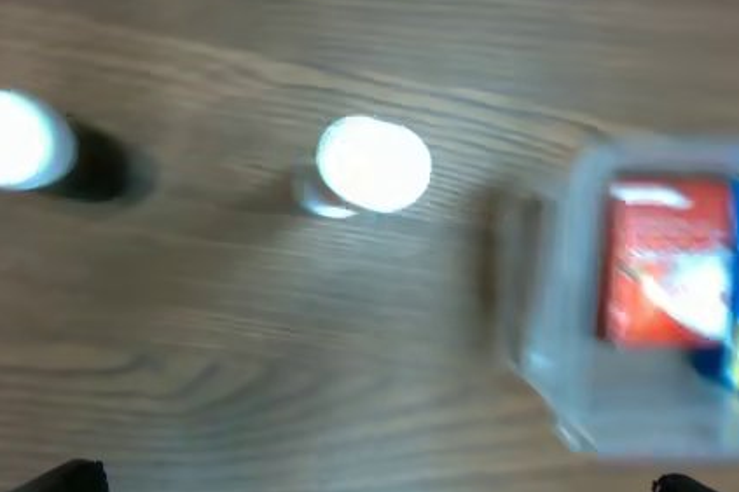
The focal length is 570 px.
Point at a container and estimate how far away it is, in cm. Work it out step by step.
Position in the image: (636, 403)
Edges: (716, 142), (716, 457)
Size in the image = 457 - 142 = 315 px
Actual size ~ 20.0 cm
Distance = focal length * actual size / size in the image = 570 * 20.0 / 315 = 36.2 cm
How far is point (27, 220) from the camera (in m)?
0.278
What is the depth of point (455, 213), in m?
0.314
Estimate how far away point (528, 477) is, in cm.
34.4
